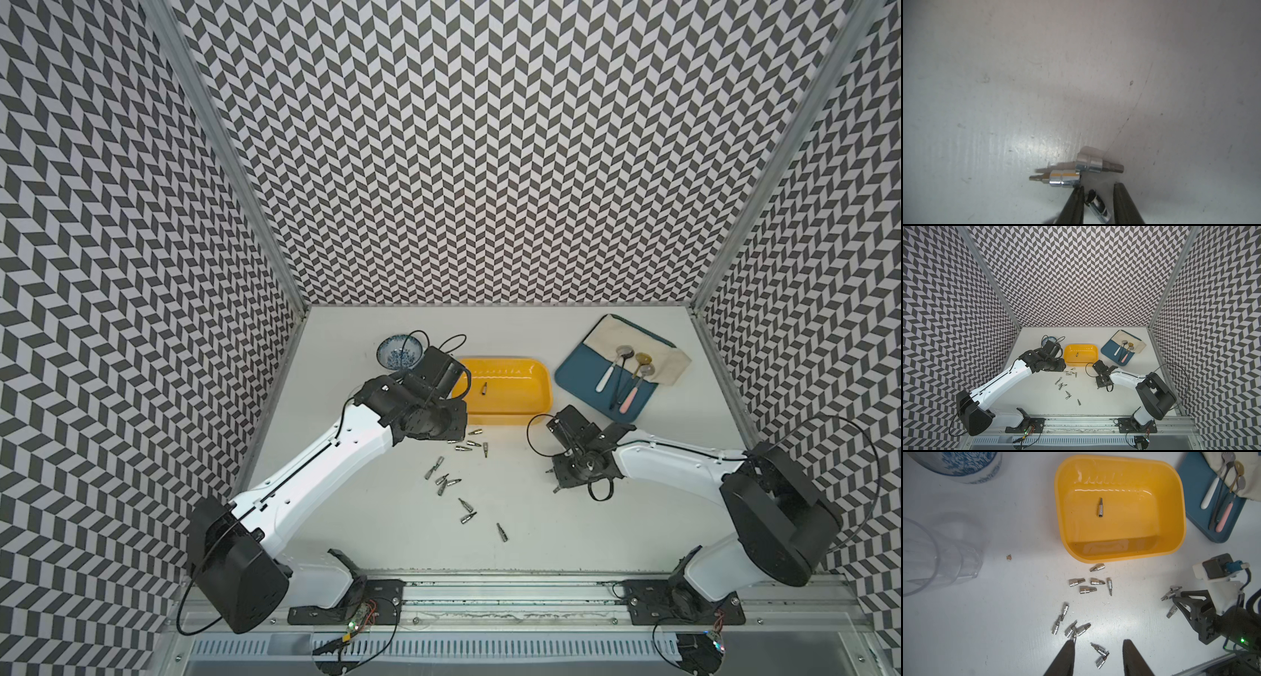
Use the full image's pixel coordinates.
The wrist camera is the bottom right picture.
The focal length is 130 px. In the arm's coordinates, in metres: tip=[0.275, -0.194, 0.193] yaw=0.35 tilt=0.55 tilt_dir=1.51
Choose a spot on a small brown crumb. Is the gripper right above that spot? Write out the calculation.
Small brown crumb: at (1008, 557)
Where the gripper would land: (1067, 595)
Offset right in the picture ~ -0.112 m
Offset up in the picture ~ 0.074 m
Picture right, in the arm's axes = (cos(yaw), sin(yaw)) = (cos(0.35), sin(0.35)) = (0.939, 0.343)
Picture up, in the arm's axes = (-sin(yaw), cos(yaw)) = (-0.343, 0.939)
Move = offset right * picture right + offset up * picture up = -0.112 * (0.939, 0.343) + 0.074 * (-0.343, 0.939) = (-0.131, 0.031) m
Goal = tip + move = (0.275, -0.194) + (-0.131, 0.031) = (0.144, -0.163) m
Distance to move = sqrt((-0.131)**2 + 0.031**2) = 0.135 m
Lined up (within 0.02 m)? 0.135 >= 0.02, so no
